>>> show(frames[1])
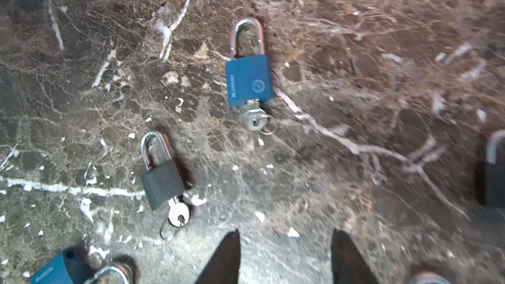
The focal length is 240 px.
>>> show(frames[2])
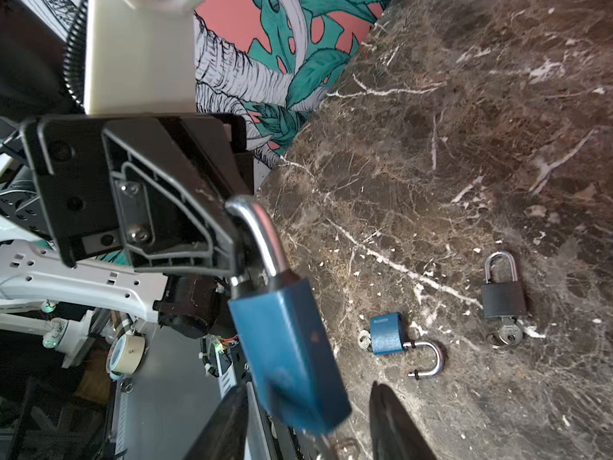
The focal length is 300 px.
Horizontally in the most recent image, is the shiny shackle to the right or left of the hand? right
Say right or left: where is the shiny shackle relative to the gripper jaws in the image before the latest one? left
